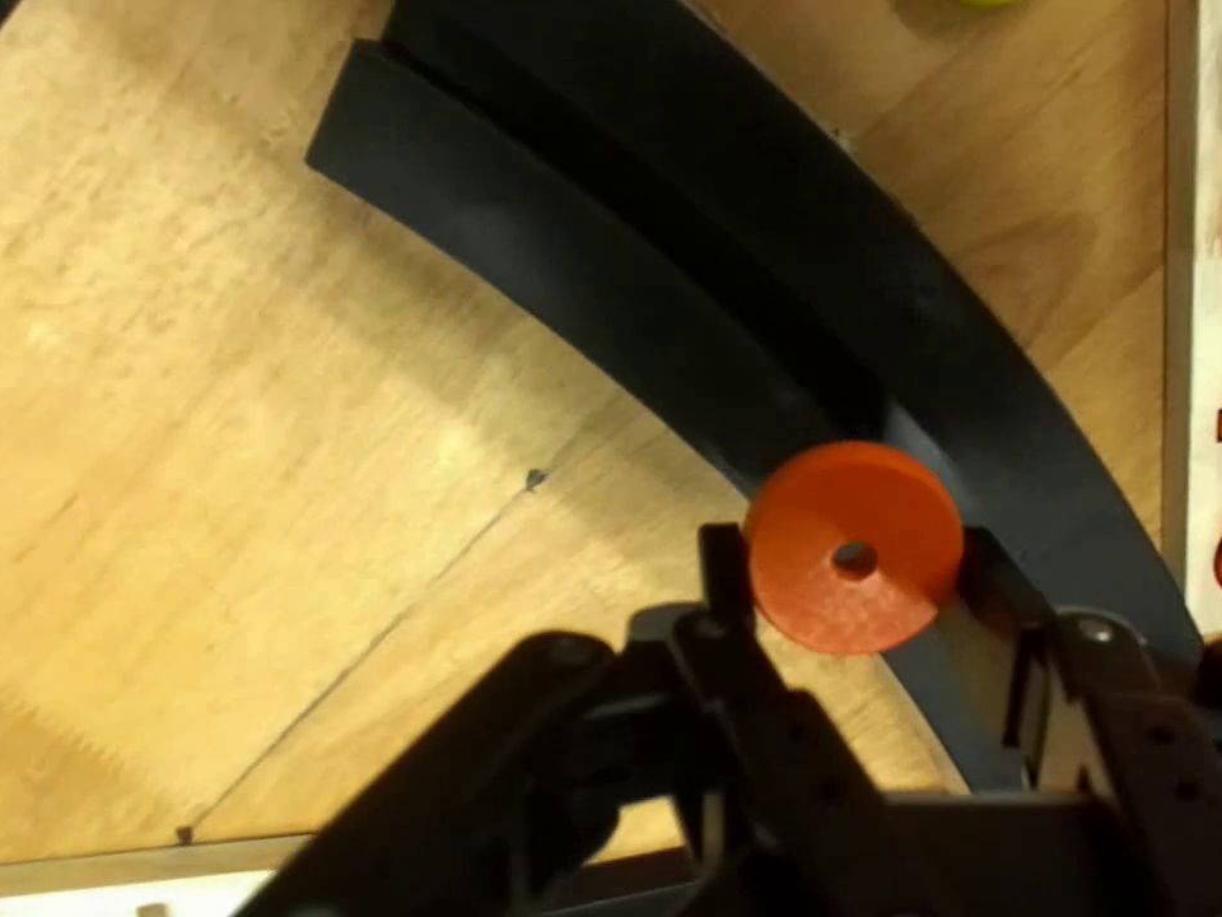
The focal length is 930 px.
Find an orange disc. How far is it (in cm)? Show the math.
Position in the image: (853, 526)
Opposite edges: (841, 442), (870, 653)
Size in the image = sqrt((870 - 841)**2 + (653 - 442)**2) = 213 px
Physical size ~ 3.7 cm
Depth = focal length * physical size / size in the image = 930 * 3.7 / 213 = 16.2 cm
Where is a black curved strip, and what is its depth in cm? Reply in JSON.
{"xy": [581, 68], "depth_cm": 17.1}
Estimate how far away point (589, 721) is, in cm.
11.3
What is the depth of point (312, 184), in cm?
20.5
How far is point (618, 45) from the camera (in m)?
0.169
